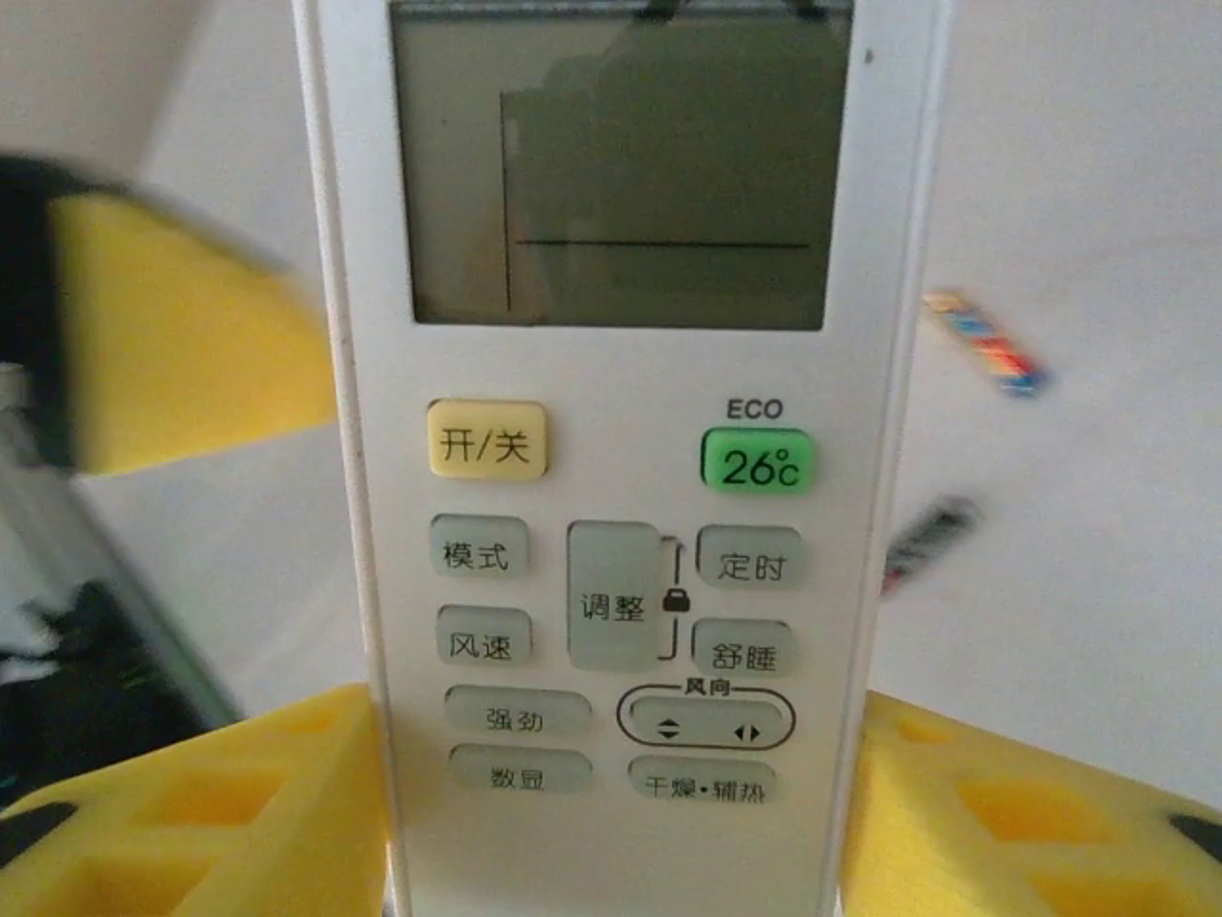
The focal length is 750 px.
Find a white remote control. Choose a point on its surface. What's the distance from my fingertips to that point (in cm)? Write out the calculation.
Where the fingertips would meet: at (618, 726), depth ≈ 9.4 cm
White remote control: at (621, 476), depth ≈ 7.3 cm
Ahead = object depth - fingertip depth = 7.3 - 9.4 = -2.1 cm
Right of the fingertips ≈ 0.0 cm
Down from the fingertips ≈ -3.2 cm
Distance = √(ahead² + right² + down²) = √((-2.1)² + 0.0² + (-3.2)²) = 3.8 cm
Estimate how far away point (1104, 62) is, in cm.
23.0
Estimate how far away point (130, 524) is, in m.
0.484
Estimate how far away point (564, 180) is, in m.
0.066
